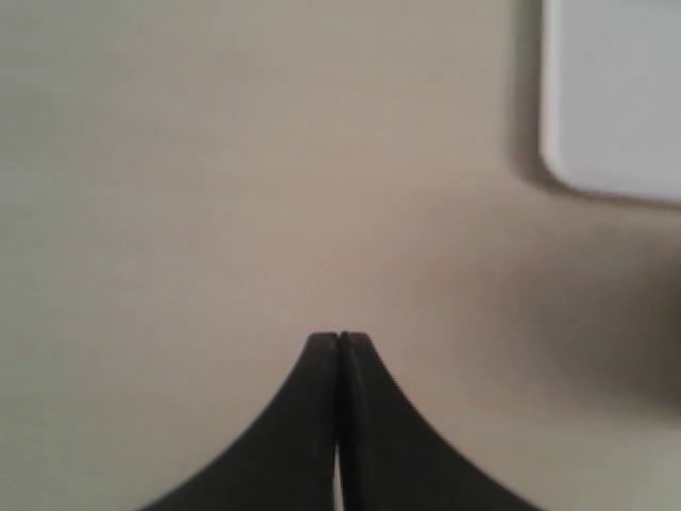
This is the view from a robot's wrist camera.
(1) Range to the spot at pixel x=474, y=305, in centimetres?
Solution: It's about 33.4 cm away.
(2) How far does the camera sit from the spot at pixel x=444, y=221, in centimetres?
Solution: I'd say 34.7 cm.
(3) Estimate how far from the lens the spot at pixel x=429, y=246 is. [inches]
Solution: Roughly 13.4 in from the viewpoint.
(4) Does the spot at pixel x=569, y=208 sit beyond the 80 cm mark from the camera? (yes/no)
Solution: no
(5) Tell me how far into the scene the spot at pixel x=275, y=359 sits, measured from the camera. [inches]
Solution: Looks like 12.3 in.
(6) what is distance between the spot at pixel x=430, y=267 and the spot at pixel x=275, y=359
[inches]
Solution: approx 4.5 in
